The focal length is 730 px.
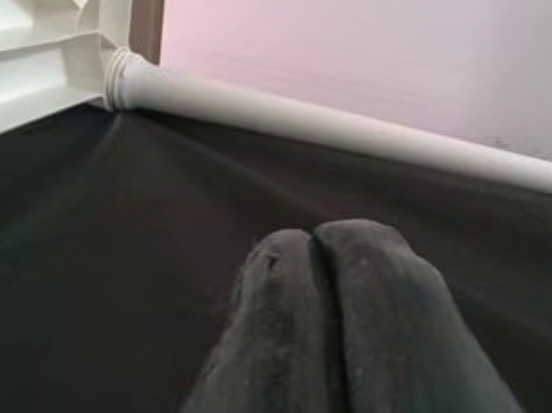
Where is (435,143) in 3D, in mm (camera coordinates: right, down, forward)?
(128, -51, 589)

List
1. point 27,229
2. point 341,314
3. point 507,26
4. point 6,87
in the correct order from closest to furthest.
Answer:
point 341,314 → point 27,229 → point 6,87 → point 507,26

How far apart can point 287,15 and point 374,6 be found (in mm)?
82

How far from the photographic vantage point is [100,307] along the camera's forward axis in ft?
1.052

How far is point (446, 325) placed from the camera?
69 mm

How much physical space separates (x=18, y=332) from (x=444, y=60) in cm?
50.3

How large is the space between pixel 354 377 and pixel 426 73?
65.1cm

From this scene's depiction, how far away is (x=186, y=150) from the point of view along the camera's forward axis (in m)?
0.529

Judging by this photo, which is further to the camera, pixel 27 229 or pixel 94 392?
pixel 27 229

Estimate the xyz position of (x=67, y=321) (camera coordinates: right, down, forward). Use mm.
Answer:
(-88, 48, 306)

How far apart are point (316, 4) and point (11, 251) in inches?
16.99

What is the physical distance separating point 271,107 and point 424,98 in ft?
0.568

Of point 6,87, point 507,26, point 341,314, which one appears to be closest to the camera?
point 341,314

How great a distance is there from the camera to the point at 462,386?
62 mm

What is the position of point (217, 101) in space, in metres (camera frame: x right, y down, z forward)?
(-0.049, -0.087, 0.599)

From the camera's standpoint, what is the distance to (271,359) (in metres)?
0.066

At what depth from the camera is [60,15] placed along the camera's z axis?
51.8 centimetres

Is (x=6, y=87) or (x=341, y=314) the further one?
(x=6, y=87)

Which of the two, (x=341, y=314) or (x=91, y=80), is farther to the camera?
(x=91, y=80)

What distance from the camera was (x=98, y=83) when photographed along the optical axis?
59.2 centimetres

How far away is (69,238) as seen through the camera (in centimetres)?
37.7

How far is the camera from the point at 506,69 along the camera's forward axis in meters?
0.672
